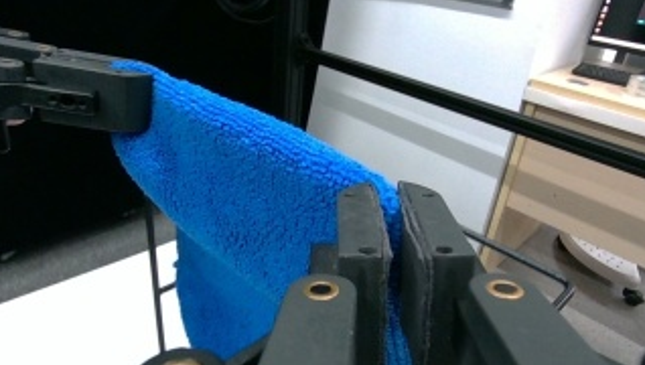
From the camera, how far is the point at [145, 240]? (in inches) ~63.4 inches.
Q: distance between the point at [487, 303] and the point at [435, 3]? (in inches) ~57.8 inches.
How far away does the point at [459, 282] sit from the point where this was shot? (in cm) ~7.4 centimetres.
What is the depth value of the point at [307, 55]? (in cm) ~143.8 centimetres.
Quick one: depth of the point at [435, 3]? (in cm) ~137.2 centimetres.
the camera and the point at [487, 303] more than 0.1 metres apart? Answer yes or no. No.
